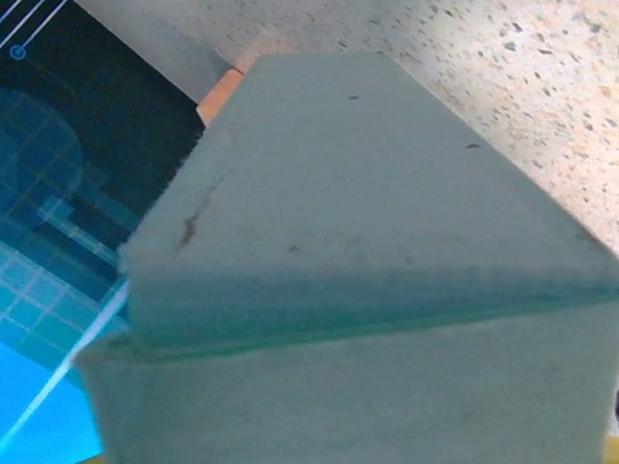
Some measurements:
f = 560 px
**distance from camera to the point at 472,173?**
62 millimetres.

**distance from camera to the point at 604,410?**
47 millimetres.

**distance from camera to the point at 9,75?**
737 millimetres.

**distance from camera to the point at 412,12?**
176 millimetres.

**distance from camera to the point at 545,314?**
43 millimetres.

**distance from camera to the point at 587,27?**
126 millimetres.

